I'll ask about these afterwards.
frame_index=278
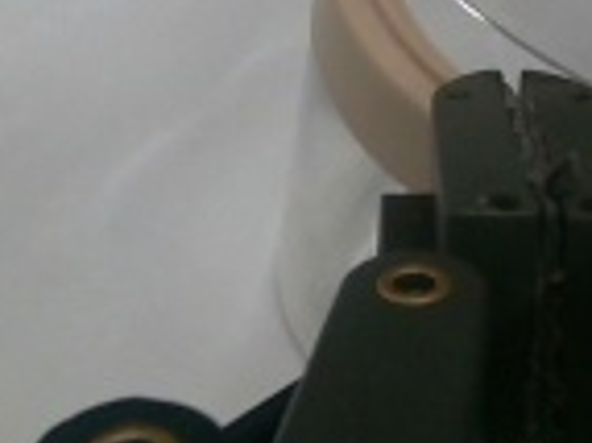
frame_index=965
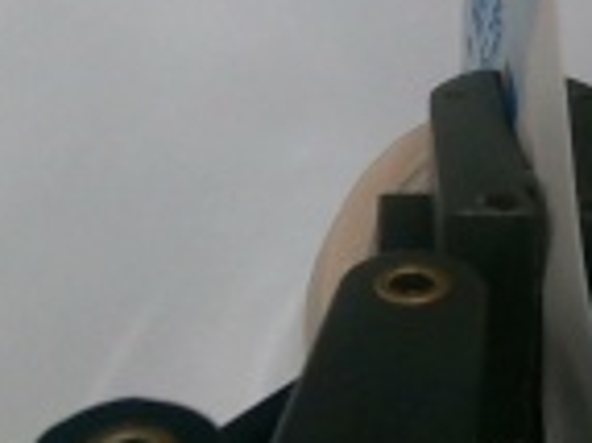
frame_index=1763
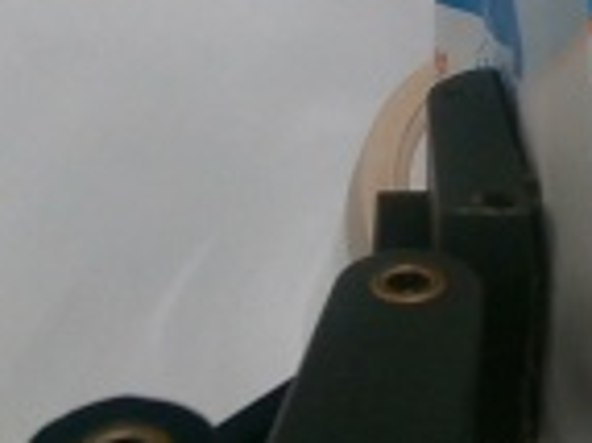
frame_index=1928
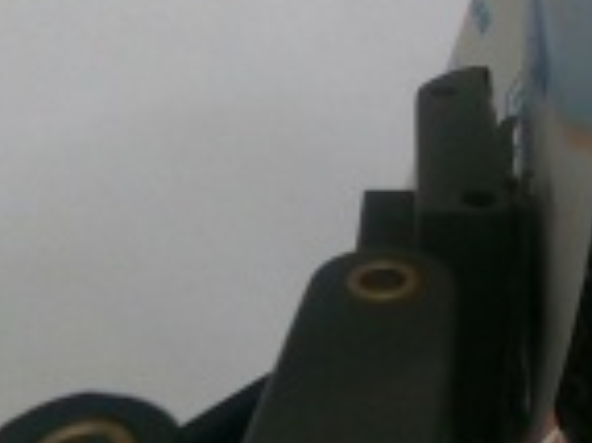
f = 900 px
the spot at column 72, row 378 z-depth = 8.5 in.
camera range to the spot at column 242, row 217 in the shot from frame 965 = 9.7 in.
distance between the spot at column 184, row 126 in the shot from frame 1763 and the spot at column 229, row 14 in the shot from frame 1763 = 1.8 in.
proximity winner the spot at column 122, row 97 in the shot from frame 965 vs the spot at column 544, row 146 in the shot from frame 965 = The spot at column 544, row 146 in the shot from frame 965.
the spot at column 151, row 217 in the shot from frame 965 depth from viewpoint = 9.6 in.
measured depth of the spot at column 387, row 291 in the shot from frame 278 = 3.1 in.
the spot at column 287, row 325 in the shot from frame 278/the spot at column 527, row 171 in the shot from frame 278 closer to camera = The spot at column 527, row 171 in the shot from frame 278.
